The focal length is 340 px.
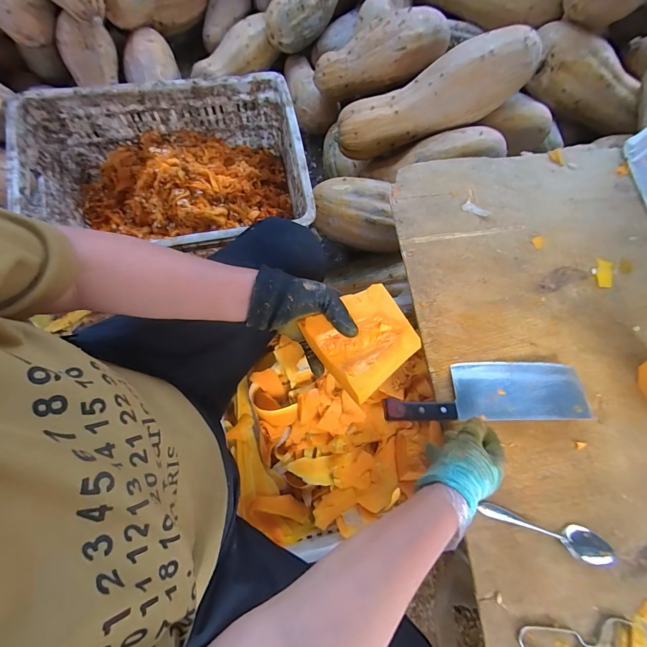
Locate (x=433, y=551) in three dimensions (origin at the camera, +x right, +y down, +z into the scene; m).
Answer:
(0.096, 0.201, 0.295)

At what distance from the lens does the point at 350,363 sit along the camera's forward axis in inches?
14.75

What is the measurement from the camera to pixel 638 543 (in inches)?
16.95

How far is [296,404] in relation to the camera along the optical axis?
538mm

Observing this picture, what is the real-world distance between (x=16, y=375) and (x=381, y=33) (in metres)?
0.857

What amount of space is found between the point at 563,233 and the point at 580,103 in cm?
41.2

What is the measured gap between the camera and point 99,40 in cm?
71.8

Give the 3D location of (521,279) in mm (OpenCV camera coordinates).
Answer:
(309, -68, 522)

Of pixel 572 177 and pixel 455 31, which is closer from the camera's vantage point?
pixel 572 177

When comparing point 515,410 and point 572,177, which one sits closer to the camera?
point 515,410

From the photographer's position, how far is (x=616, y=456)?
1.499 feet

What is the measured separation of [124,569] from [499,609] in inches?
17.58

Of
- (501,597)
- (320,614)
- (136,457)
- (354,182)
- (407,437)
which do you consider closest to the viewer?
(136,457)

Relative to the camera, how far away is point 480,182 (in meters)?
0.560

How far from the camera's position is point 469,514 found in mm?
320

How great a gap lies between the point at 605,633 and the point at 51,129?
1.174m

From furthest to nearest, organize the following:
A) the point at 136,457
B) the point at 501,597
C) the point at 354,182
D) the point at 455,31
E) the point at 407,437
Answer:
the point at 455,31 → the point at 354,182 → the point at 407,437 → the point at 501,597 → the point at 136,457

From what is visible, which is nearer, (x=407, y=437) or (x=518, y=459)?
(x=518, y=459)

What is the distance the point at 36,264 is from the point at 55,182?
0.585 metres

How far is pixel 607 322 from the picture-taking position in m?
0.507

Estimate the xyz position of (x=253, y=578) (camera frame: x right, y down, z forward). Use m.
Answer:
(-0.074, 0.269, 0.354)

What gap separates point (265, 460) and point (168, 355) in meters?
0.237

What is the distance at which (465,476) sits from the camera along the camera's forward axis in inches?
13.07
